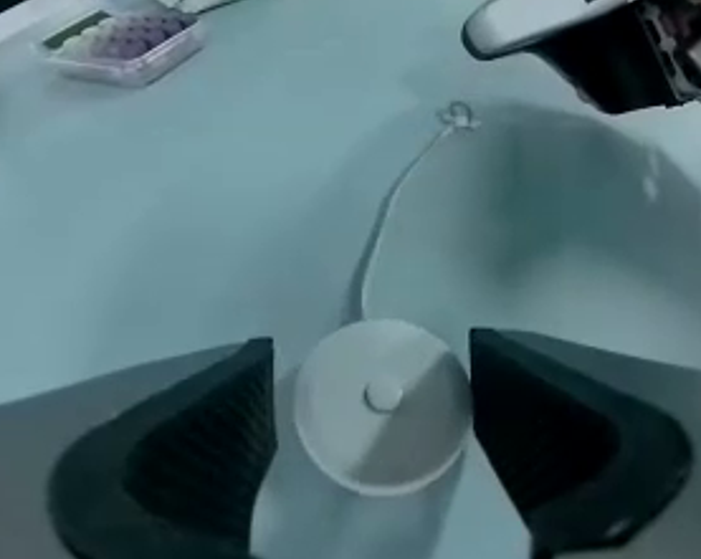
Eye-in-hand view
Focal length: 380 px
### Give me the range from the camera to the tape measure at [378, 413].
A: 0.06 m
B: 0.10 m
B: 0.10 m

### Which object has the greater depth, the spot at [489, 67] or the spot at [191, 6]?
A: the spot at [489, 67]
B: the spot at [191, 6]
B: the spot at [191, 6]

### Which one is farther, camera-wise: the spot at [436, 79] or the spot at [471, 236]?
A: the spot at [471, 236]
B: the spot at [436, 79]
B: the spot at [436, 79]

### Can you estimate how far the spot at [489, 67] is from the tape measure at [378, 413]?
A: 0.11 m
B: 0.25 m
B: 0.25 m

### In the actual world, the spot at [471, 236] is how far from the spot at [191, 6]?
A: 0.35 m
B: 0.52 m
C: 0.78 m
A: 0.35 m

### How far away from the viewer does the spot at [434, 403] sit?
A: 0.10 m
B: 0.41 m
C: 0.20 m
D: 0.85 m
A: 0.10 m

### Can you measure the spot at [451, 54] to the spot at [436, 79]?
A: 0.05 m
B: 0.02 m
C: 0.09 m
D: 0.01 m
A: 0.05 m

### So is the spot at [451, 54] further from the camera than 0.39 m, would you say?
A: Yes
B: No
B: No

